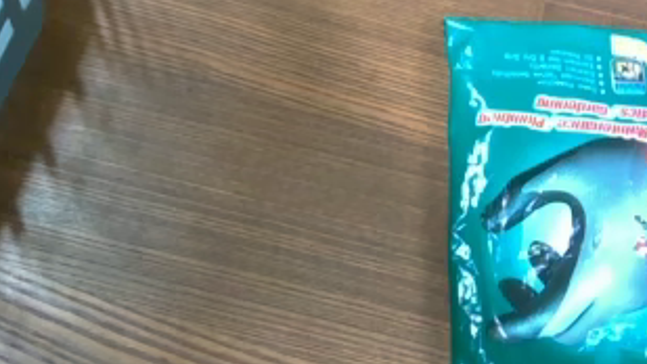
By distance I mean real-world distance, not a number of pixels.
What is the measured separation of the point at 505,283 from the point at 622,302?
5.1 centimetres

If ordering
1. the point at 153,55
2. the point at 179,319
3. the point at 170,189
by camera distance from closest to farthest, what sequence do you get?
1. the point at 179,319
2. the point at 170,189
3. the point at 153,55

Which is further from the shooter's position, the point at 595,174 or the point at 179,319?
the point at 595,174

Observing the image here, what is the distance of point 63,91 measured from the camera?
33.1 centimetres

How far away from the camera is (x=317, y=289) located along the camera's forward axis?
313 millimetres

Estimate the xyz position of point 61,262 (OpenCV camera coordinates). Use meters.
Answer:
(-0.121, 0.037, 0.302)

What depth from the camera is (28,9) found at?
29.9 centimetres

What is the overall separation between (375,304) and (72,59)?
7.67 inches

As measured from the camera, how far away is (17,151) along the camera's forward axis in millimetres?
317

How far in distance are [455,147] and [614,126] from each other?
75 mm

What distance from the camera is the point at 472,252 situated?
313 millimetres

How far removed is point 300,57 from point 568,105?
13.2cm

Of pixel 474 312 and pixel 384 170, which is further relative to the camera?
pixel 384 170

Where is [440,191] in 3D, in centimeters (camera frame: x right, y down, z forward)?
(5.6, 0.5, 33.7)

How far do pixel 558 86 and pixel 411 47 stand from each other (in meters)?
0.07

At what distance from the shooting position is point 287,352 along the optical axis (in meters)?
0.30

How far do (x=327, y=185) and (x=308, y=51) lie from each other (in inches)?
2.92

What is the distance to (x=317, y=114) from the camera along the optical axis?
1.128 ft

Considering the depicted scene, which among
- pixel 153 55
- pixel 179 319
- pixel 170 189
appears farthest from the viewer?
pixel 153 55

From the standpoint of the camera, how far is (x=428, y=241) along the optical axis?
327mm

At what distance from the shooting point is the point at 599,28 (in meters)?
0.36

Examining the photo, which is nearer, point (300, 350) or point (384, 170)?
point (300, 350)

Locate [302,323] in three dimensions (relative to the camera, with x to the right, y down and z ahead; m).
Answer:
(-0.010, 0.064, 0.307)
